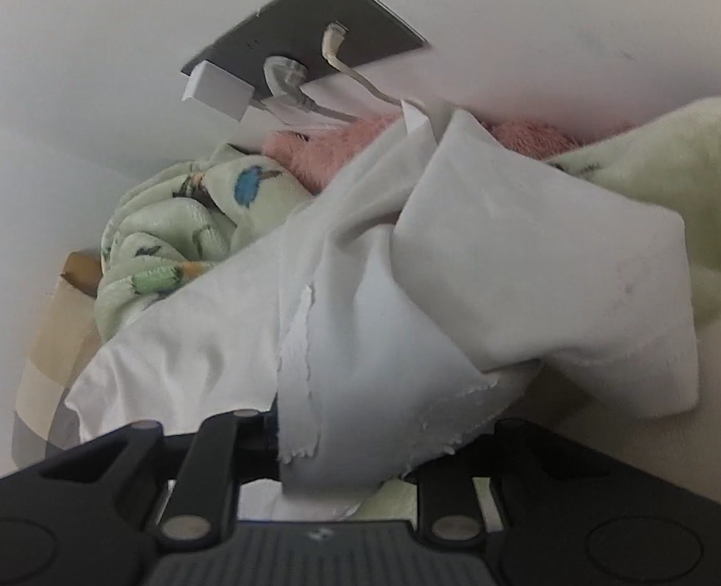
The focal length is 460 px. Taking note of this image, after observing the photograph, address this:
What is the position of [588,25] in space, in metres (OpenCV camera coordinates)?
(0.150, -0.169, 0.234)

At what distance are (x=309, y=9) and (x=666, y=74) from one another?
0.271 m

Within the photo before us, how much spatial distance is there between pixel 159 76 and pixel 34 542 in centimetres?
58.9

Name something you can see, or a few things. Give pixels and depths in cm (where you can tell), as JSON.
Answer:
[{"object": "green blanket", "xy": [166, 248]}, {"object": "socket panel", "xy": [315, 37]}, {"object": "checked bag", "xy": [61, 323], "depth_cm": 96.7}]

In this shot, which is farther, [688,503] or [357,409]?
[357,409]

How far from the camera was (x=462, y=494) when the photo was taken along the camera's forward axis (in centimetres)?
6.7

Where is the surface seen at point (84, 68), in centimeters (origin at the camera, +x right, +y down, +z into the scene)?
(-37.8, -31.4, 50.3)

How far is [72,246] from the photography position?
1.123m

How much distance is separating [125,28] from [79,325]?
79.3cm

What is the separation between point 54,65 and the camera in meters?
0.500

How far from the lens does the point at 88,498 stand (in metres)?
0.056

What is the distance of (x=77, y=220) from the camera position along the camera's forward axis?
3.686ft

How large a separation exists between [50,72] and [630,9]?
2.391 ft

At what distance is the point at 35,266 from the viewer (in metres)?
1.060

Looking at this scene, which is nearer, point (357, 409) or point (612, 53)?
point (357, 409)

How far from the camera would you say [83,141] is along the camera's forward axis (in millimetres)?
893

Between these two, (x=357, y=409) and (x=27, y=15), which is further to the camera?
(x=27, y=15)

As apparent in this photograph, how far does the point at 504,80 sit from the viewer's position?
331 mm
